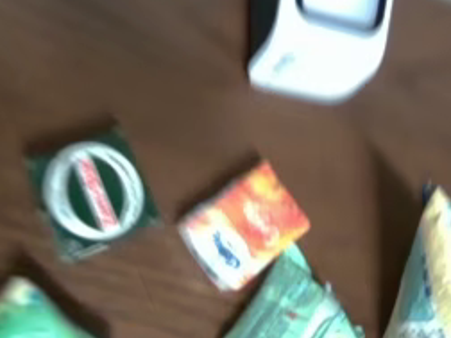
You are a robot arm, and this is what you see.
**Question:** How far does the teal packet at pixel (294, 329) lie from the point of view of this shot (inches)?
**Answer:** 14.1 inches.

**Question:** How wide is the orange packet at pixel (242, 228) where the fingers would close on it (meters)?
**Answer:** Roughly 0.052 meters.

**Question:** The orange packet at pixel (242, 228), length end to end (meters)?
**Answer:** Approximately 0.076 meters.

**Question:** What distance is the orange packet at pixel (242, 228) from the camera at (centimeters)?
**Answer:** About 36.9 centimeters.

